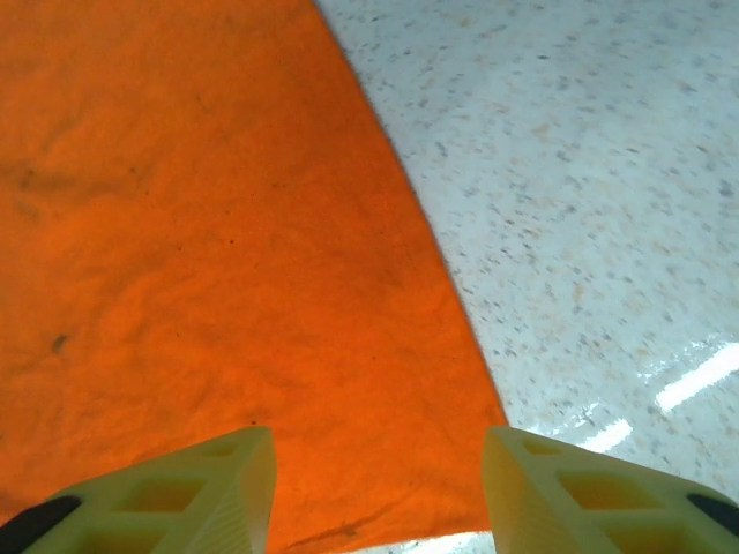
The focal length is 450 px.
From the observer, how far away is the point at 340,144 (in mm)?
233

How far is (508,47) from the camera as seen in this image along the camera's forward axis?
0.202 m

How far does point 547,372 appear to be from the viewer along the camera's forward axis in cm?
21.5

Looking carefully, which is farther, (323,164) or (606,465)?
(323,164)

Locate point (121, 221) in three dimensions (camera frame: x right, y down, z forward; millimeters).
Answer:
(-160, -39, 287)

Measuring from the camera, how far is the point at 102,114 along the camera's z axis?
0.929 ft

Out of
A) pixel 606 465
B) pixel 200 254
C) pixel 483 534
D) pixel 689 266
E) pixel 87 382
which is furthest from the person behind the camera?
pixel 87 382

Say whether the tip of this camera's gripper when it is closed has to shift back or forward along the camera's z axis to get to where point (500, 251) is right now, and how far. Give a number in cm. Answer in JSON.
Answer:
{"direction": "forward", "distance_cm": 12.2}

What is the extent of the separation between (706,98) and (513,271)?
10.3cm

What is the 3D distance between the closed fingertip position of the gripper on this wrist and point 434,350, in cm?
14.1

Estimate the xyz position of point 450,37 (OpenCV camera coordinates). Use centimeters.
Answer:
(3.7, -11.4, 21.0)

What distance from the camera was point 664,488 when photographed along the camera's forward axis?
0.064 metres

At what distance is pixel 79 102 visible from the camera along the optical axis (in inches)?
11.34

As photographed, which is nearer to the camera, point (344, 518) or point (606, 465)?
point (606, 465)

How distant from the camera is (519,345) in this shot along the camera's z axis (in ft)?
0.716

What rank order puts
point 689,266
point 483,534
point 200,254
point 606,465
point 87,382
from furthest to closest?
point 87,382 > point 200,254 > point 483,534 > point 689,266 > point 606,465

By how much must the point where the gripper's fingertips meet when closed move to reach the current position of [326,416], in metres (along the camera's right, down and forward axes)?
(-0.027, 0.042, 0.163)

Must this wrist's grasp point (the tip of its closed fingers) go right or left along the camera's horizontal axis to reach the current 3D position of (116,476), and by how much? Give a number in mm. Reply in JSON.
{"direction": "left", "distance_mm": 41}

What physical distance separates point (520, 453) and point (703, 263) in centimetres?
16.4

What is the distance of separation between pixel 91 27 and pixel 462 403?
0.314 m

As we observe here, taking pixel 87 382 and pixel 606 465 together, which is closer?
pixel 606 465

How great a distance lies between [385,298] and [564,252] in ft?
0.292

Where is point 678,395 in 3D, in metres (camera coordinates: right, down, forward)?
(0.136, 0.050, 0.198)

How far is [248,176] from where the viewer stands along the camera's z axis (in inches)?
9.94

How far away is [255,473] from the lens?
81 mm

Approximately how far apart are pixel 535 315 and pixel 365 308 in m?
0.085
